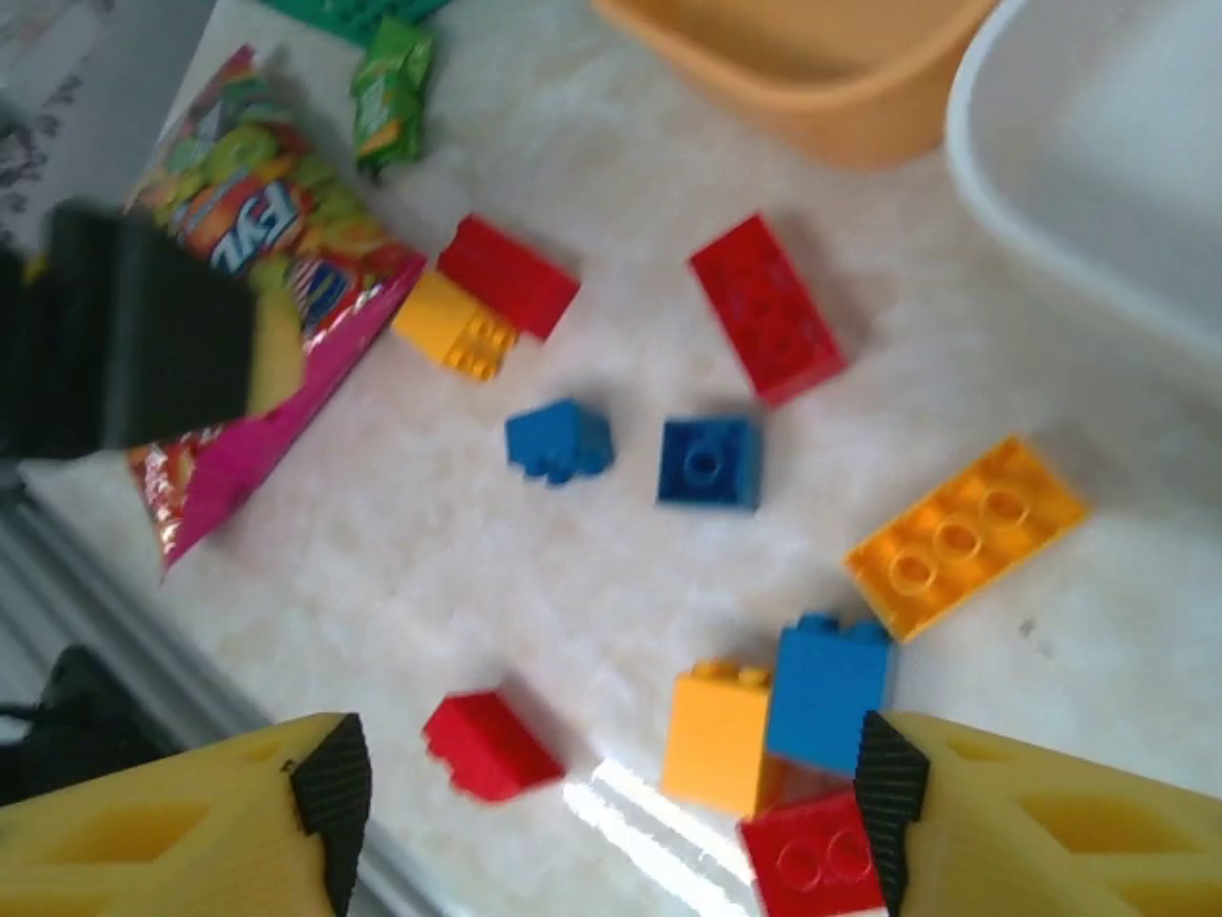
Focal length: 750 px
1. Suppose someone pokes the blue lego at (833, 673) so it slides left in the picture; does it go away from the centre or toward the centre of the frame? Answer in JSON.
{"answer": "toward the centre"}
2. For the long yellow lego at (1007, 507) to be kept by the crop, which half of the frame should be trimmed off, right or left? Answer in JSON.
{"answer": "left"}
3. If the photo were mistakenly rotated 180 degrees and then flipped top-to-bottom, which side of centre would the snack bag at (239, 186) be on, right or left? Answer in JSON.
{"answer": "right"}
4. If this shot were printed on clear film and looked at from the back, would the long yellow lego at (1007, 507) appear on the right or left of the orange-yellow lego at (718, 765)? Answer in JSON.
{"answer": "left"}
